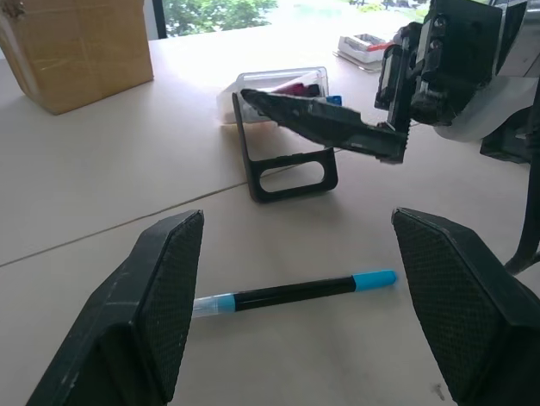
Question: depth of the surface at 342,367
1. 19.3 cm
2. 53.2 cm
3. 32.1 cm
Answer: 1.

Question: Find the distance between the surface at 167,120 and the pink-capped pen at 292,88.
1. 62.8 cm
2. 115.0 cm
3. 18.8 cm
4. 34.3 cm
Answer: 3.

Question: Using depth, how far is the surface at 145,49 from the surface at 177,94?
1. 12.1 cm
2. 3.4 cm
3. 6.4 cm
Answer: 3.

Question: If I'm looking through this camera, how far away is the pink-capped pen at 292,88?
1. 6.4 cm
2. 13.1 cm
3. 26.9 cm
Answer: 3.

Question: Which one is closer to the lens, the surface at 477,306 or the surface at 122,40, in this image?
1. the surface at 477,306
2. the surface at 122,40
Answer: 1.

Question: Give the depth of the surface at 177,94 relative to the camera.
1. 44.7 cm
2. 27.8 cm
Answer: 1.

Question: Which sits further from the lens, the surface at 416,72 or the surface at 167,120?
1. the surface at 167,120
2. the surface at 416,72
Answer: 1.

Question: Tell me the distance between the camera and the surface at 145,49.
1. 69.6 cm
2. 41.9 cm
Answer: 2.

